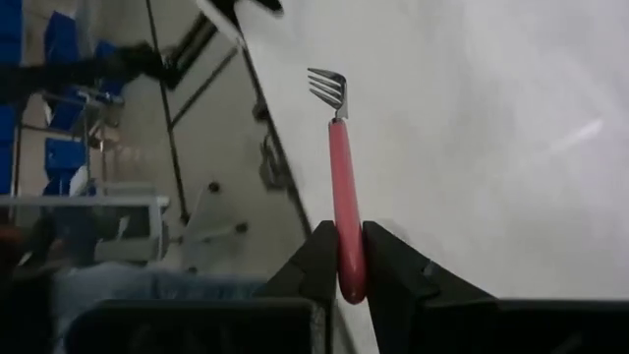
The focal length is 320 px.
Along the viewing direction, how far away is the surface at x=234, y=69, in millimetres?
Depth: 2150 mm.

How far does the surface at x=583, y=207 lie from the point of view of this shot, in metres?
Its depth is about 0.295 m.

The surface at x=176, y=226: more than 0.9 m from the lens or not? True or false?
true

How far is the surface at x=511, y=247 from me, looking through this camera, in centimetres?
32.7 cm or so.

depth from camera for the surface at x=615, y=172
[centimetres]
28.3 cm or so.

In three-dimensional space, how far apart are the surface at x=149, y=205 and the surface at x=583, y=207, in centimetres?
The distance is about 169.0 cm.

